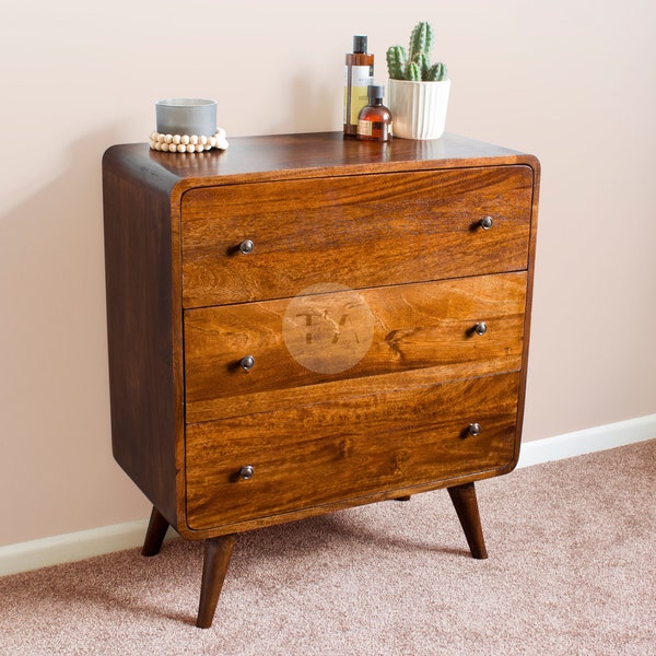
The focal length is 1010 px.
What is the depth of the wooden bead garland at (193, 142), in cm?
174.3
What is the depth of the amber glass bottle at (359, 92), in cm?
194.3
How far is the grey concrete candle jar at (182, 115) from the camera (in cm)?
174.6
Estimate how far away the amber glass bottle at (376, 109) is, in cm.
190.1
